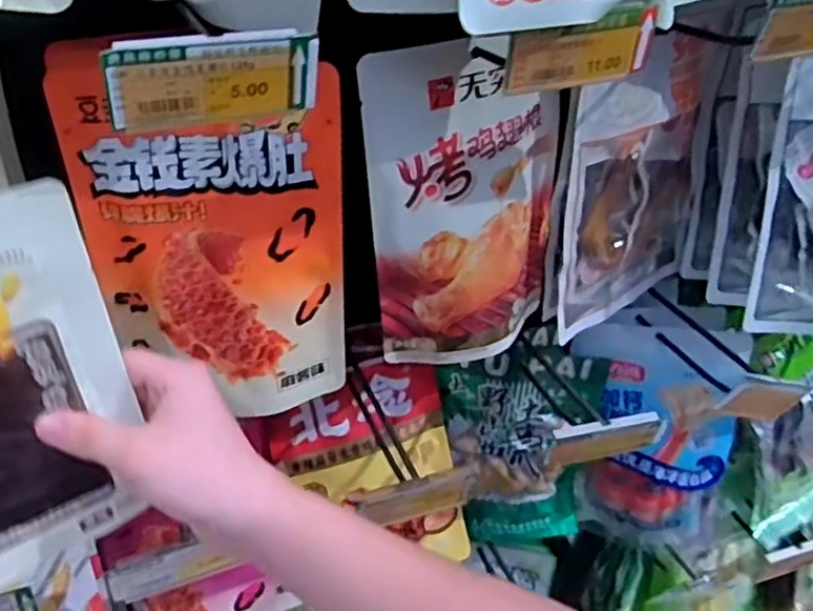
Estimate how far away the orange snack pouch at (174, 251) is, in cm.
45.2
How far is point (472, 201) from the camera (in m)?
0.497
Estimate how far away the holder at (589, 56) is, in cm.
36.8
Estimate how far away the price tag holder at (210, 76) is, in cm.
31.2
